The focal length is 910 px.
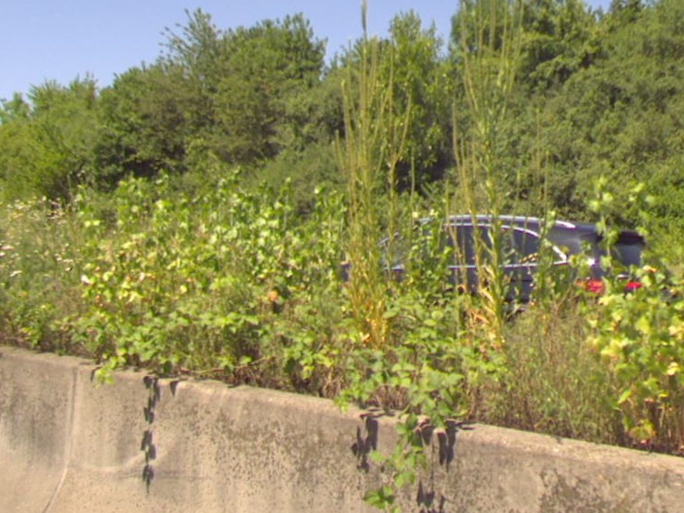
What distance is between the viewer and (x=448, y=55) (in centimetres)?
3814

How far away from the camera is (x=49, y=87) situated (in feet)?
212

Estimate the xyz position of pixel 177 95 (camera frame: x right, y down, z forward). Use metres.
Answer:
(-8.01, -7.71, 45.07)

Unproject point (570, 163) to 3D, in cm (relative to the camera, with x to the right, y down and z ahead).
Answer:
(715, -281, 2798)

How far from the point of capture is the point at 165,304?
4433 millimetres

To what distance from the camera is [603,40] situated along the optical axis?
33.7 m

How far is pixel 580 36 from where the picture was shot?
32.5m

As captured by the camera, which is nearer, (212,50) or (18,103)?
(212,50)

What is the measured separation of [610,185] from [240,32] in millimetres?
44190

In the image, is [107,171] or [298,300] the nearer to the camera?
[298,300]

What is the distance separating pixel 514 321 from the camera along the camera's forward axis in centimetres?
449

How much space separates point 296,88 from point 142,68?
28.7 ft

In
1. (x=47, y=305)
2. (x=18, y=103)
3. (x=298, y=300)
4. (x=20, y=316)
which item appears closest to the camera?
(x=298, y=300)

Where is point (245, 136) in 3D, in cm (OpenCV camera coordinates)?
(-454, -555, 4337)

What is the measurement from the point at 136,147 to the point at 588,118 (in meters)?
24.6

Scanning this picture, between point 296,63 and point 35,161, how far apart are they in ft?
59.2

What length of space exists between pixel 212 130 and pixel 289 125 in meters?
3.70

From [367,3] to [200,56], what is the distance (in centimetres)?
4251

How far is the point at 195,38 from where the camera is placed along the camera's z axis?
4629cm

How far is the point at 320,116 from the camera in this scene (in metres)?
38.1

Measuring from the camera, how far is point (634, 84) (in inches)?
1135

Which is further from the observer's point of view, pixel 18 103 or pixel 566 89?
pixel 18 103

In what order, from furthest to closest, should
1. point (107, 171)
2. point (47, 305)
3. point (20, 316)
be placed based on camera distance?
1. point (107, 171)
2. point (47, 305)
3. point (20, 316)
